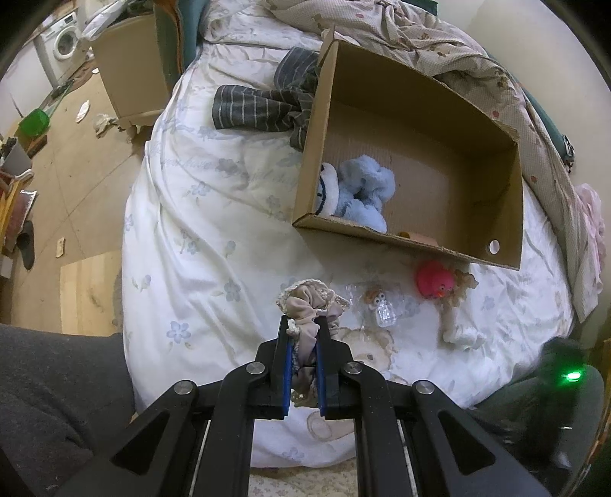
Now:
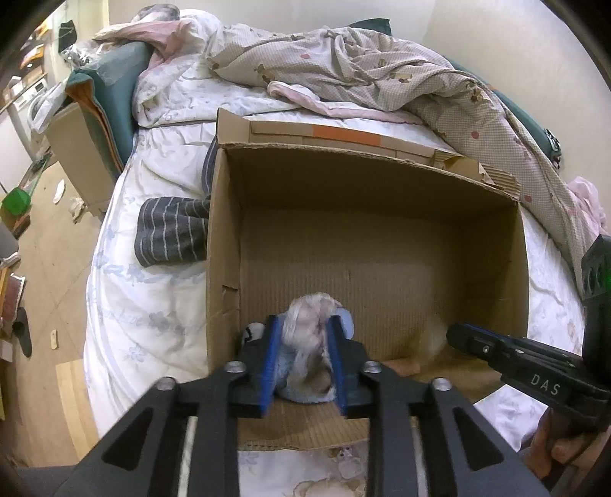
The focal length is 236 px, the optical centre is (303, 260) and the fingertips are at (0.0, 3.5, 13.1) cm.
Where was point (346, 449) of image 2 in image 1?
[381, 296]
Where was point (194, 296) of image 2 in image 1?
[262, 153]
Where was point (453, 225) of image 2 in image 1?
[466, 158]
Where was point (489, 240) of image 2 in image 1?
[493, 171]
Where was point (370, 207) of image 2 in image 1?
[411, 120]
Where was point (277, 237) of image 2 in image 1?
[342, 121]
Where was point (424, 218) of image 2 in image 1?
[446, 143]
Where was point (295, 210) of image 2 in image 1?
[357, 108]
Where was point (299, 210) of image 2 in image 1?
[360, 109]
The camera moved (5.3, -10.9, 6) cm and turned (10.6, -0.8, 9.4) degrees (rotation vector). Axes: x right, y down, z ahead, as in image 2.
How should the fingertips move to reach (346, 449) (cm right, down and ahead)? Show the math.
Same point in image 1: (381, 296)
Lens distortion: too large to triangulate
Depth by eye ~ 16.6 cm
Right of the camera ~ 4.1 cm
Down from the camera ~ 17.8 cm
Offset = (right, down, depth) - fingertips = (4.1, 17.8, 16.6) - (0.0, 3.5, 13.1) = (4.1, 14.3, 3.5) cm
Between the fingers? no
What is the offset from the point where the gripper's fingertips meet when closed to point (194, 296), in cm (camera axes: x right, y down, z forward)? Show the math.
Same point in image 1: (262, 153)
Lens distortion: too large to triangulate
Depth by eye ~ 22.9 cm
Right of the camera ~ -11.5 cm
Down from the camera ~ 3.8 cm
Offset = (right, down, depth) - fingertips = (-11.5, 3.8, 22.9) - (0.0, 3.5, 13.1) = (-11.5, 0.3, 9.8) cm
Between the fingers? no
